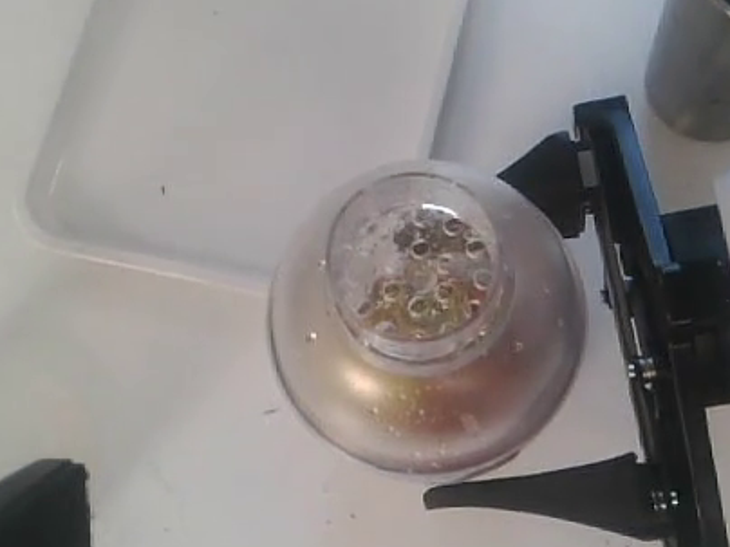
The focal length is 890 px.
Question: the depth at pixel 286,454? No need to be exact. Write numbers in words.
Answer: four hundred six millimetres

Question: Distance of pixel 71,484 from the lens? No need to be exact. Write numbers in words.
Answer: one hundred fifteen millimetres

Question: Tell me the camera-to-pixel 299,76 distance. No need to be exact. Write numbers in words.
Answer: four hundred forty-two millimetres

